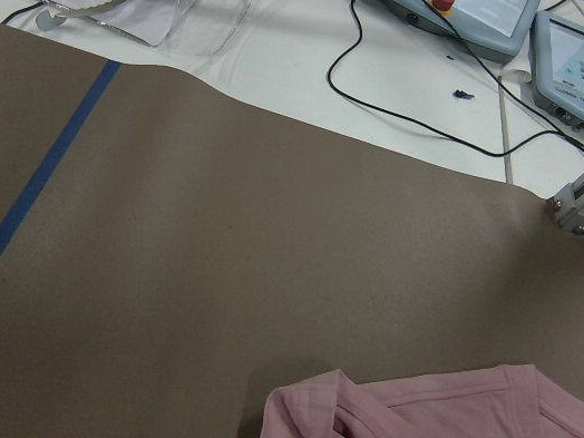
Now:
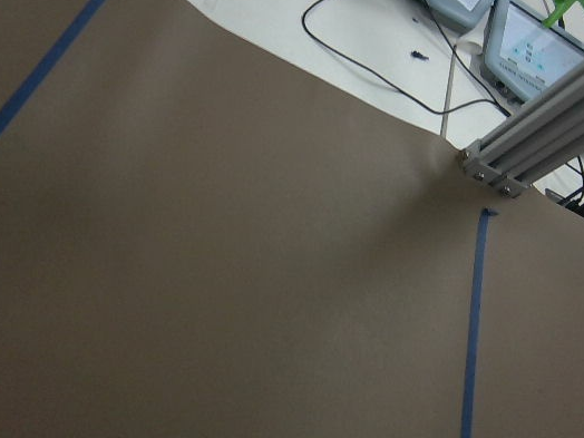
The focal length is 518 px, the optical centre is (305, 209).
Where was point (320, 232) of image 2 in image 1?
[400, 339]
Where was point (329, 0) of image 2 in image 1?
[353, 52]
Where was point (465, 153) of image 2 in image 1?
[555, 203]
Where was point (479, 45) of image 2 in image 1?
[527, 71]
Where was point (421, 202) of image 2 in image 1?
[516, 274]
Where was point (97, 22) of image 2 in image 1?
[95, 122]
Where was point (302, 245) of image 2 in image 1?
[380, 362]
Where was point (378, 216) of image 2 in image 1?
[468, 304]
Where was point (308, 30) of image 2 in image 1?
[336, 88]
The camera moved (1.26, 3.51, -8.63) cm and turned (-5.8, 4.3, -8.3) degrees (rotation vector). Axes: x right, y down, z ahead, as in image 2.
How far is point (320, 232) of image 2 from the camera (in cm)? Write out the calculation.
Same point in image 1: (400, 339)
Lens distortion: small
Without the rotation = (400, 339) rotated by (5.8, -4.3, 8.3) degrees = (343, 293)
Shift in y = 293 - 232 = 61 px
Pixels from centre = 293 - 209 = 84 px
Depth = (focal length * move down - pixels from centre * move ahead) / shift = (518 * 3.51 - 84 * (-8.63)) / 61 = (1818.18 - (-724.92)) / 61 = 2543.1 / 61 = 41.7 cm
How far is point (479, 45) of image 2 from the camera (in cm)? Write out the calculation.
Same point in image 1: (527, 71)
Lens distortion: small
Without the rotation = (527, 71) rotated by (5.8, -4.3, 8.3) degrees = (509, 50)
Shift in x = 509 - 479 = 30 px
Pixels from centre = 509 - 305 = 204 px
Depth = (focal length * move right - pixels from centre * move ahead) / shift = (518 * 1.26 - 204 * (-8.63)) / 30 = (652.68 - (-1760.52)) / 30 = 2413.2 / 30 = 80.4 cm
